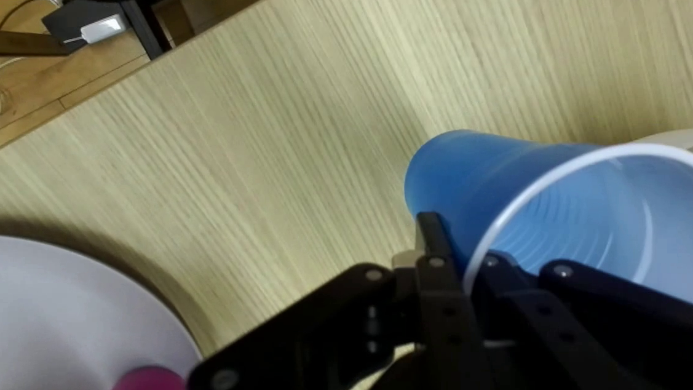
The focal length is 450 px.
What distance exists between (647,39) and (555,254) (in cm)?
19.1

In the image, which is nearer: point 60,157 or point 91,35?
point 60,157

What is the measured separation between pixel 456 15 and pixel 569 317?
23.1cm

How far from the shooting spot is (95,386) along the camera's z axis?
328 millimetres

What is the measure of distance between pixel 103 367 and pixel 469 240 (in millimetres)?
302

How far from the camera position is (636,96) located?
12.17 inches

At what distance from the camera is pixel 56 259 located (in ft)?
0.955

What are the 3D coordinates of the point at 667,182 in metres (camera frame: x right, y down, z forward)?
(0.109, -0.004, 0.151)

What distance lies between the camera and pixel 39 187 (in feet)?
0.923

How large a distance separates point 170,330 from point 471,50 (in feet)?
0.900

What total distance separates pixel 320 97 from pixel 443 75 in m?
0.080

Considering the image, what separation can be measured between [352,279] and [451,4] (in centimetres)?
22.0

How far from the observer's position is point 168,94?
0.899 ft

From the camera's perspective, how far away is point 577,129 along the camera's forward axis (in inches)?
12.25

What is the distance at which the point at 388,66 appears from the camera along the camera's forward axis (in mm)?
284

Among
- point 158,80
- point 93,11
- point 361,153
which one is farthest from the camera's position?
point 93,11

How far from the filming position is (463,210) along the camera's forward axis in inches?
5.73

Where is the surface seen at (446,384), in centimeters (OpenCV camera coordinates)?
(1.7, 3.1, 7.4)

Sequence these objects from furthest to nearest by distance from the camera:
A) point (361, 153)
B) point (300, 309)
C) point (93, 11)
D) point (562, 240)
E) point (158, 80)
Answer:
1. point (93, 11)
2. point (361, 153)
3. point (158, 80)
4. point (562, 240)
5. point (300, 309)

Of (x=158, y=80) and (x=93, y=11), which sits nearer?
(x=158, y=80)

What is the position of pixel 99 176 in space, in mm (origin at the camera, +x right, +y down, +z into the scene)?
(-153, -11, 284)

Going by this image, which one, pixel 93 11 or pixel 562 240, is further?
pixel 93 11

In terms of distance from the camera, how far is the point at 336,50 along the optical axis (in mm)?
278
